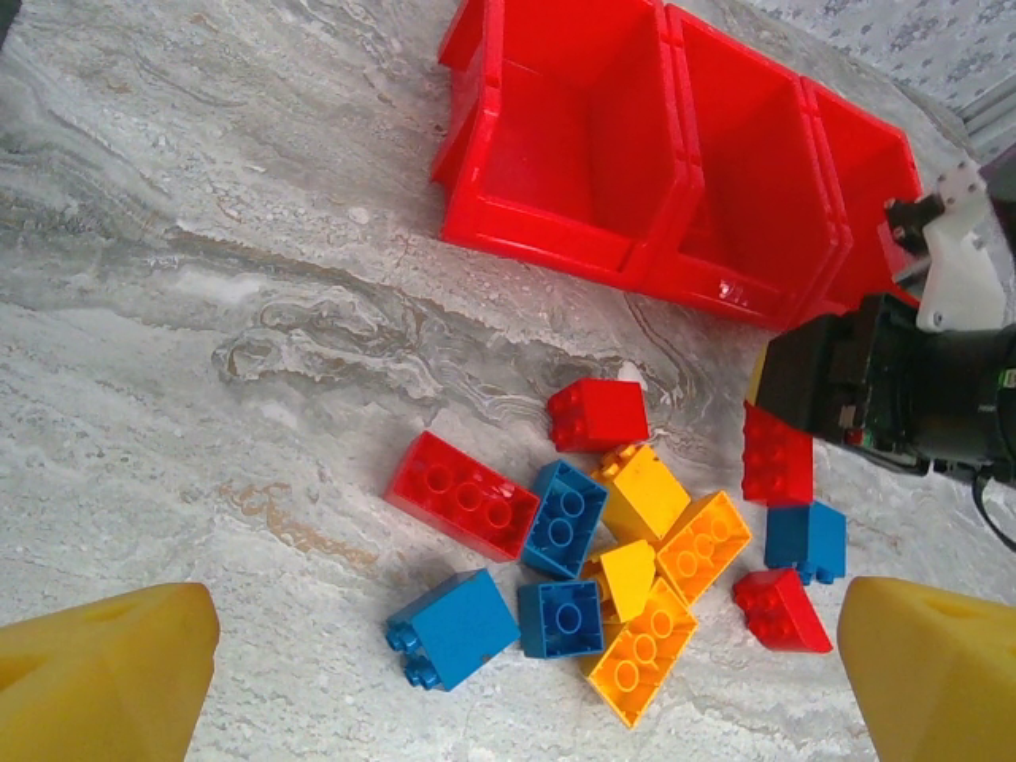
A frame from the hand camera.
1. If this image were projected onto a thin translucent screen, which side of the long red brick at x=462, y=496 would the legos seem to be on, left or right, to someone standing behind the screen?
Left.
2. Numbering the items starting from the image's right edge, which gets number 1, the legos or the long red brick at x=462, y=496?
The legos.
